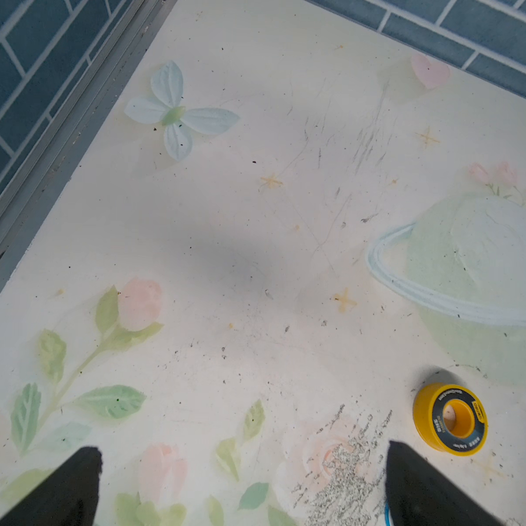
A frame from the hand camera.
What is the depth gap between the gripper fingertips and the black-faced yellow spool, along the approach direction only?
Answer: Approximately 119 mm.
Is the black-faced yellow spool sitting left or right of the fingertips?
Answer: Right.
